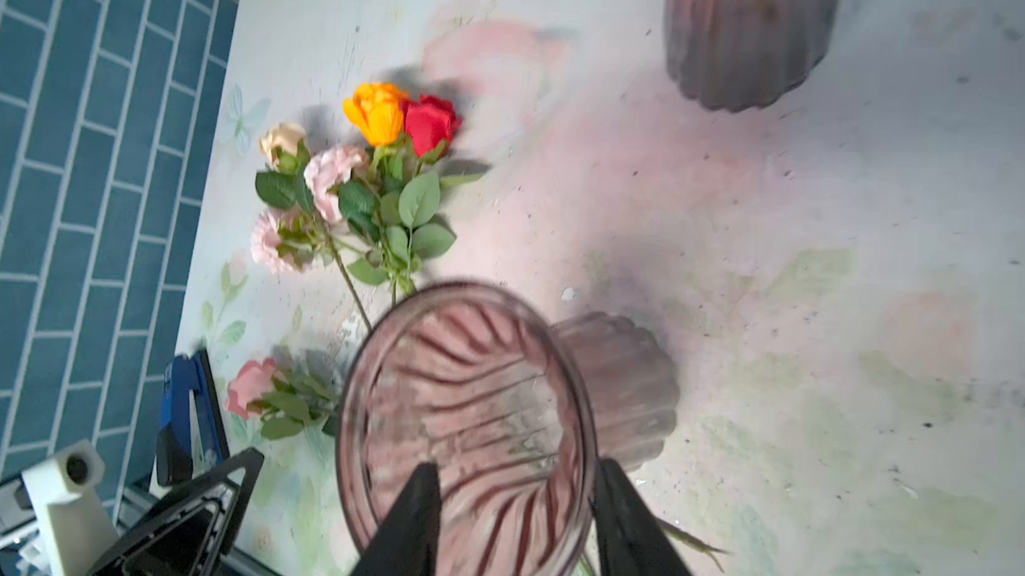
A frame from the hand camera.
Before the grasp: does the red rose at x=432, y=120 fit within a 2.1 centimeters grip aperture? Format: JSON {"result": false}
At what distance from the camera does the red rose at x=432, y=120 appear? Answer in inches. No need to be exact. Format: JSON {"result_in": 15}
